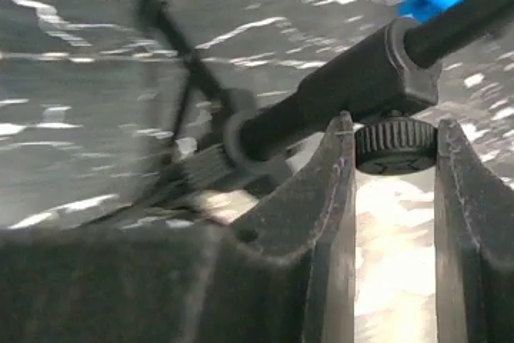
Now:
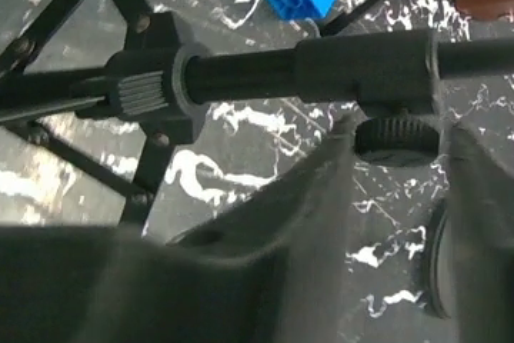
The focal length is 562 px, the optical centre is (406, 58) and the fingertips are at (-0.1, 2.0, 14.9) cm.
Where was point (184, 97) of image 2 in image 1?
[246, 159]
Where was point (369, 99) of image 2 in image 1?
[358, 111]
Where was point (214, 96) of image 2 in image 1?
[274, 149]
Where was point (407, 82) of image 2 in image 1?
[381, 84]
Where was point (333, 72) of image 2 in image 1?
[326, 97]
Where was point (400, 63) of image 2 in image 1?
[370, 68]
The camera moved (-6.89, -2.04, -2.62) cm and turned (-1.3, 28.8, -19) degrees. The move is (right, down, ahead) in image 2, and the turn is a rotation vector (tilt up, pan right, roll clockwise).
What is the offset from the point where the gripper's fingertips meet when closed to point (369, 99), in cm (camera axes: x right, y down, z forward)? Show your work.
In image 1: (358, 111)
Lens distortion: small
With the camera's turn undone = (358, 111) rotated by (1.3, -28.8, 19) degrees = (21, 32)
Shift in x = 21 - 369 = -348 px
Pixels from centre = 21 - 406 = -385 px
Depth = (focal length × move right - pixels from centre × move ahead) / shift = (562 × (-6.89) - (-385) × (-2.62)) / (-348) = (-3872.18 - 1008.7) / (-348) = -4880.88 / (-348) = 14.0 cm
Right of the camera = (x - centre x) × depth / focal length = (369 - 406) × 14.0 / 562 = -0.9 cm
Down from the camera = (y - centre y) × depth / focal length = (99 - 58) × 14.0 / 562 = 1.0 cm
From the fingertips = (right, down, depth) - fingertips = (-0.9, 1.0, 14.0) - (-0.1, 2.0, 14.9) = (-0.8, -1.0, -0.9) cm
Would closing now pinch that exact spot? maybe
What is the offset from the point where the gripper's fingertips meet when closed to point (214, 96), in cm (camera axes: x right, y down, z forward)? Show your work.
In image 1: (274, 149)
Lens distortion: small
With the camera's turn undone = (274, 149) rotated by (1.3, -28.8, 19) degrees = (-125, 42)
Shift in x = -125 - 214 = -339 px
Pixels from centre = -125 - 406 = -531 px
Depth = (focal length × move right - pixels from centre × move ahead) / shift = (562 × (-6.89) - (-531) × (-2.62)) / (-339) = (-3872.18 - 1391.22) / (-339) = -5263.4 / (-339) = 15.5 cm
Right of the camera = (x - centre x) × depth / focal length = (214 - 406) × 15.5 / 562 = -5.3 cm
Down from the camera = (y - centre y) × depth / focal length = (96 - 58) × 15.5 / 562 = 1.0 cm
From the fingertips = (right, down, depth) - fingertips = (-5.3, 1.0, 15.5) - (-0.1, 2.0, 14.9) = (-5.2, -1.0, 0.6) cm
Would closing now pinch that exact spot? no
